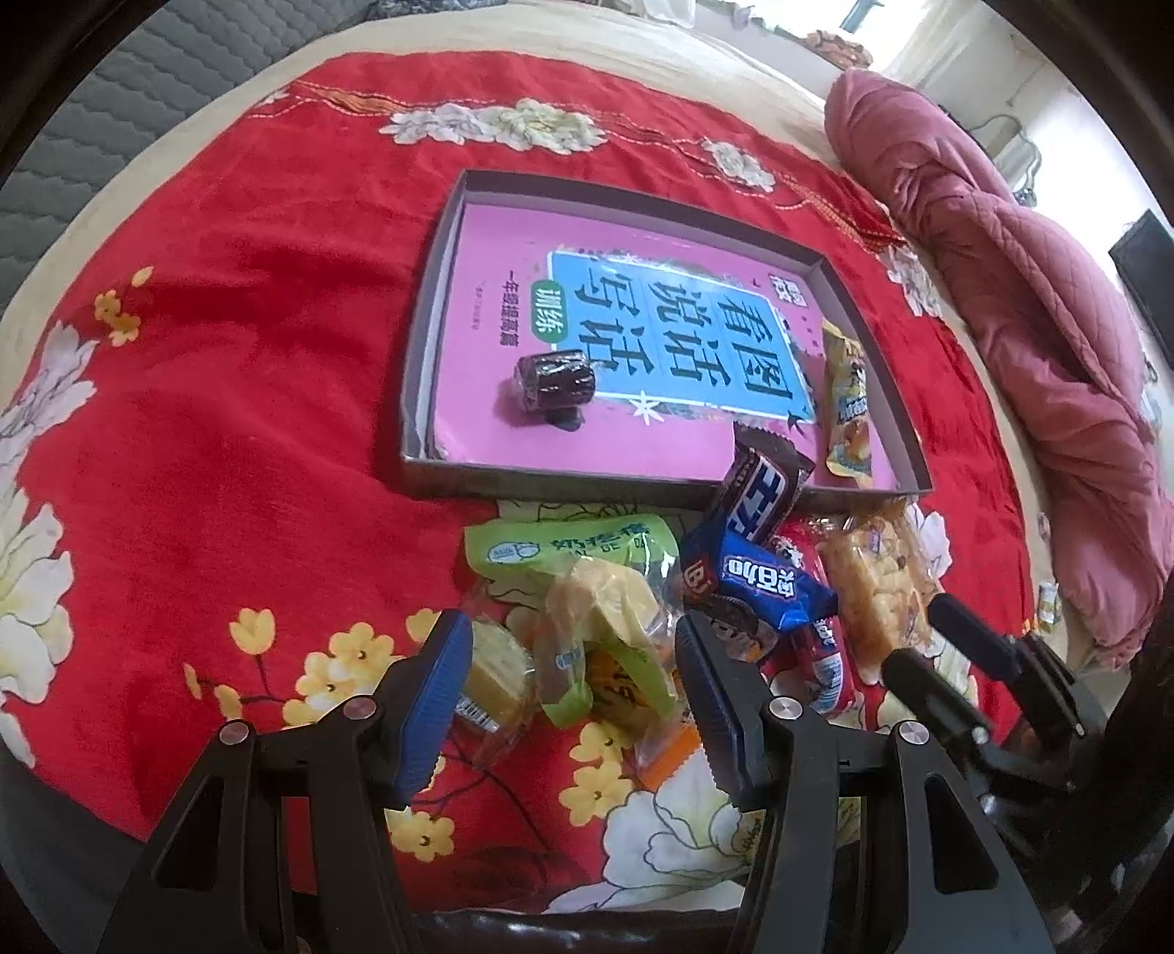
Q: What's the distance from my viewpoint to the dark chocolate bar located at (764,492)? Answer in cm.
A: It's 16.1 cm away.
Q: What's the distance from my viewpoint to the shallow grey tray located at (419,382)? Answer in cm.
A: It's 17.8 cm away.
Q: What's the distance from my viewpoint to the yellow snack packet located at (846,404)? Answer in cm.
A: It's 23.3 cm away.
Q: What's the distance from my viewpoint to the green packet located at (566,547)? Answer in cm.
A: It's 15.8 cm away.
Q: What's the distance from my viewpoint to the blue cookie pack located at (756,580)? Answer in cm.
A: It's 15.5 cm away.
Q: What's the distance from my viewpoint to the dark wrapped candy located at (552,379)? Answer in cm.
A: It's 18.6 cm away.
